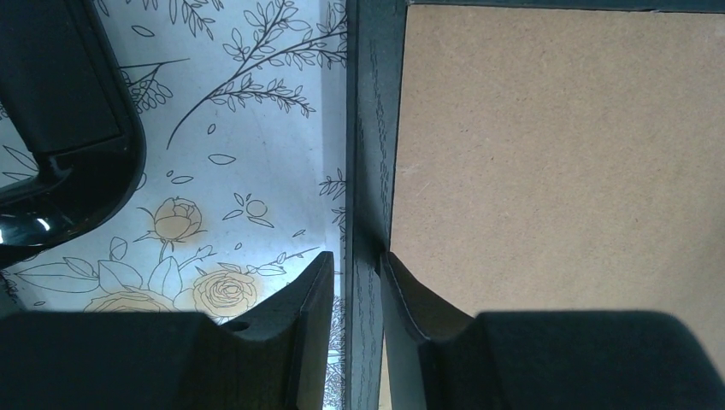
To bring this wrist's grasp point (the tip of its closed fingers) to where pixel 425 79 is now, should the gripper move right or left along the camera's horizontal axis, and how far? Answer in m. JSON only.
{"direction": "right", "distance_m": 0.024}

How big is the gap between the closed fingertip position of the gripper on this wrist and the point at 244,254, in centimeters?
4.8

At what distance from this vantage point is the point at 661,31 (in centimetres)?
14.3

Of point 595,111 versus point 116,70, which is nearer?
point 116,70

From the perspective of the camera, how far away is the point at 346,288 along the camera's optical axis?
16.8 centimetres

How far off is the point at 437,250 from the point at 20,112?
0.490 ft

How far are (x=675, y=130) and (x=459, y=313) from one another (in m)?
0.16

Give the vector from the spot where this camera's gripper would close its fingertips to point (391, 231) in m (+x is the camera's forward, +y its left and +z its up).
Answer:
(0.010, -0.014, 0.009)

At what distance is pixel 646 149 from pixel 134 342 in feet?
0.68

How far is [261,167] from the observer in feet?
0.45

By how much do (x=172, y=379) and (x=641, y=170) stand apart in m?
0.21

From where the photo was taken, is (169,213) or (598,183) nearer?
(169,213)

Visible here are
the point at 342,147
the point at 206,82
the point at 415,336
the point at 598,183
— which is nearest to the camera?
the point at 415,336

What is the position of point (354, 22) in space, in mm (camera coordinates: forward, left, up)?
(121, 3, 62)

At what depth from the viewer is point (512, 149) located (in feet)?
0.50

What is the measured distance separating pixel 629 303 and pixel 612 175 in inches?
3.75

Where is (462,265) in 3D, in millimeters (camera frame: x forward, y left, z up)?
(176, -47, -27)

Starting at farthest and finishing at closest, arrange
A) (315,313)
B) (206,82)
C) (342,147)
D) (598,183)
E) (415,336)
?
1. (598,183)
2. (342,147)
3. (206,82)
4. (315,313)
5. (415,336)

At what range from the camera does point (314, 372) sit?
9.0cm

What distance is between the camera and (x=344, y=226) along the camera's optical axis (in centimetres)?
15.8

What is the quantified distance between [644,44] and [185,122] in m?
0.18

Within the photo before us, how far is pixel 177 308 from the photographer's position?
15.6cm

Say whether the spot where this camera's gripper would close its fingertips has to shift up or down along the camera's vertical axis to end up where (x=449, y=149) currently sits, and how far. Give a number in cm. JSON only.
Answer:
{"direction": "up", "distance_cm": 4.3}

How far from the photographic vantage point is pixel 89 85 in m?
0.10

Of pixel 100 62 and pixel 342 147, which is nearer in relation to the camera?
pixel 100 62

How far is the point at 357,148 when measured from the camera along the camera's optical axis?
0.14 m

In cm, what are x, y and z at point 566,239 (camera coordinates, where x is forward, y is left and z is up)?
(18.3, -10.1, -1.5)
